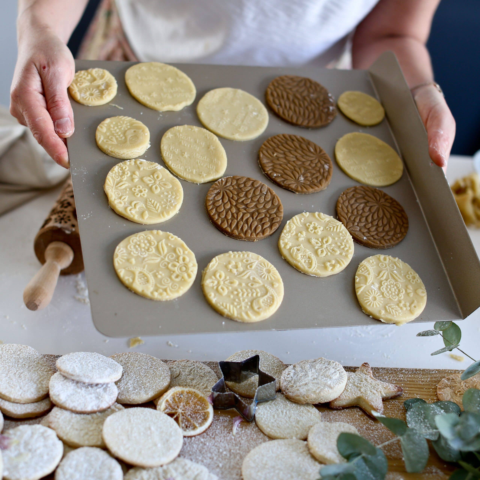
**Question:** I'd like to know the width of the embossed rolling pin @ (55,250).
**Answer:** Approximately 2.3in.

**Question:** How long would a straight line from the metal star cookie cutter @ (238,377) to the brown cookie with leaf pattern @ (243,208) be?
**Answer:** Approximately 6.9in.

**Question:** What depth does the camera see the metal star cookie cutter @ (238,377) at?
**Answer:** Approximately 27.2in.

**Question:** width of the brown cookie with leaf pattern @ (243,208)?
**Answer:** Approximately 3.3in.

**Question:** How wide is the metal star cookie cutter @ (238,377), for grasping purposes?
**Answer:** Approximately 2.3in.

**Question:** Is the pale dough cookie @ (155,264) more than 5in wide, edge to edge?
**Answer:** No.

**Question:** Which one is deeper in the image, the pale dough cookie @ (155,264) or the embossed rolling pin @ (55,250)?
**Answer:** The embossed rolling pin.

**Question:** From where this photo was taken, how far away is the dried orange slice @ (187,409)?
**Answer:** Approximately 25.8in.

